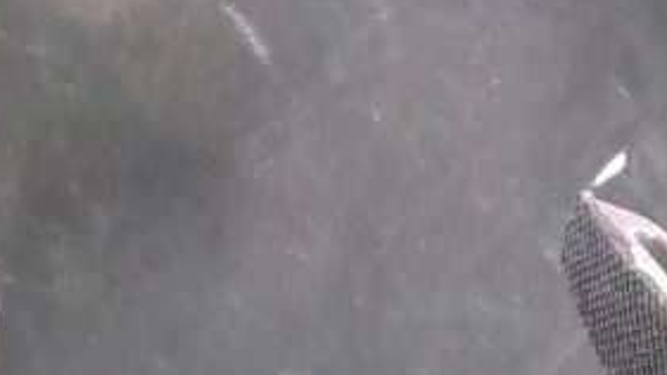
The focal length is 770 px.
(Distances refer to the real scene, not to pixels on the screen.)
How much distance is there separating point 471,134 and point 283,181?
83 mm

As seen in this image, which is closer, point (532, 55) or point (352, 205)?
point (352, 205)

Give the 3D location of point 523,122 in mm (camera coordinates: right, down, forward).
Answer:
(74, -25, 324)

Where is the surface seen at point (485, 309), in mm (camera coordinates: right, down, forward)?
(56, 46, 294)

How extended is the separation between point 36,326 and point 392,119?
0.15m

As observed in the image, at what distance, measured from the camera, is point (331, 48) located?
294 millimetres

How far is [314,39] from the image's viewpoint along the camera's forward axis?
0.957ft

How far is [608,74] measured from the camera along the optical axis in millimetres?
352

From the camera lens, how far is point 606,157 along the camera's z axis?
1.114ft

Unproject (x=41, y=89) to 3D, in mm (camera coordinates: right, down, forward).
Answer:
(-95, -32, 243)

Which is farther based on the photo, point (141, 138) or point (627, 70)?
point (627, 70)

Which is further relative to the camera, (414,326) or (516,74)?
(516,74)

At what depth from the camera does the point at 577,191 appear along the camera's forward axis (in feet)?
1.07

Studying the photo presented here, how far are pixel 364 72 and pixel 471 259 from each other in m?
0.08

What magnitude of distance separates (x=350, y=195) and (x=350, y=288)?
0.111ft

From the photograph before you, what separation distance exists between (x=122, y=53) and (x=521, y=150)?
161mm

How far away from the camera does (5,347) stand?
0.22 meters

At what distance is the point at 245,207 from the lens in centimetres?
26.3

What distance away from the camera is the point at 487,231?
0.30 metres

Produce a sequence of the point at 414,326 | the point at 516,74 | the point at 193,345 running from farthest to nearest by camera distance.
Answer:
the point at 516,74 > the point at 414,326 > the point at 193,345

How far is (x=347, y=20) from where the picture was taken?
300 mm

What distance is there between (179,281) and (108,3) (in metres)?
0.10

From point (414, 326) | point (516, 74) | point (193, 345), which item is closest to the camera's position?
point (193, 345)
